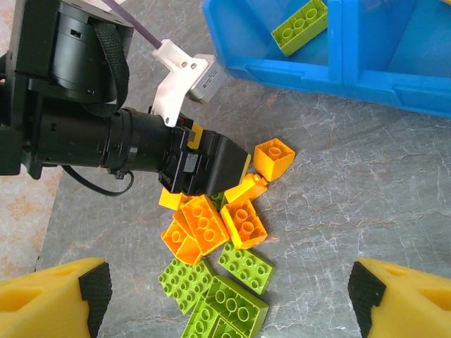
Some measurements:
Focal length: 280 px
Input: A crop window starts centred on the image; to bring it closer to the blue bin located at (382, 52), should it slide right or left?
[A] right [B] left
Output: [A]
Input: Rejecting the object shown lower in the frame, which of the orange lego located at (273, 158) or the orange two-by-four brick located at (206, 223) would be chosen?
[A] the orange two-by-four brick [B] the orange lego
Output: [B]
